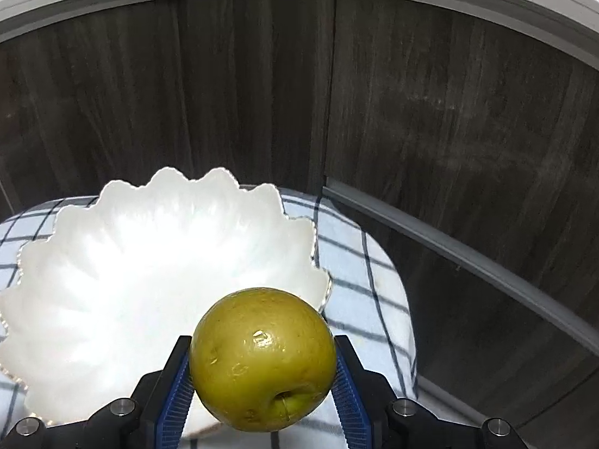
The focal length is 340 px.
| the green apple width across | 4.2 cm |
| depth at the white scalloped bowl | 32.7 cm |
